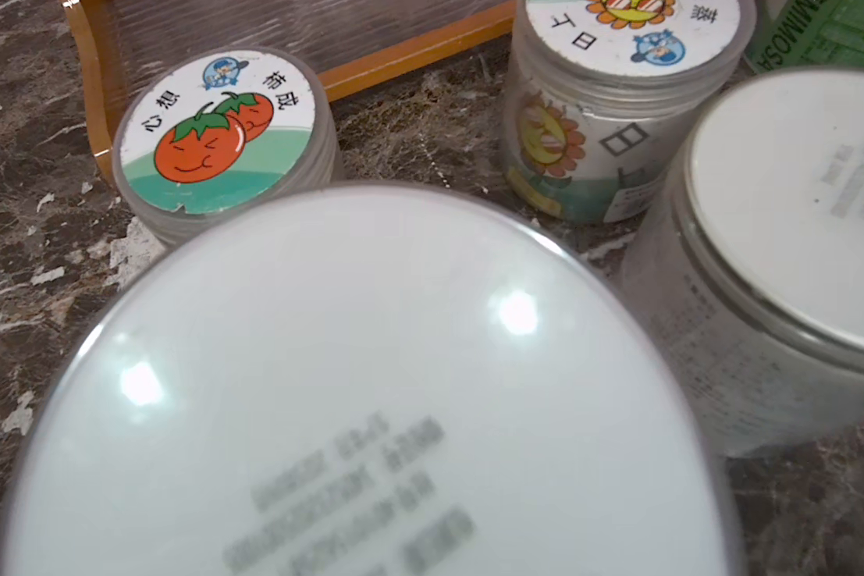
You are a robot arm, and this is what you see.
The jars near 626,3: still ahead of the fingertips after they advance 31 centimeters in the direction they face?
No
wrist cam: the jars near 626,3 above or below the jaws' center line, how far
7.0 centimeters up
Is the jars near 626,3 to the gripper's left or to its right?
Right
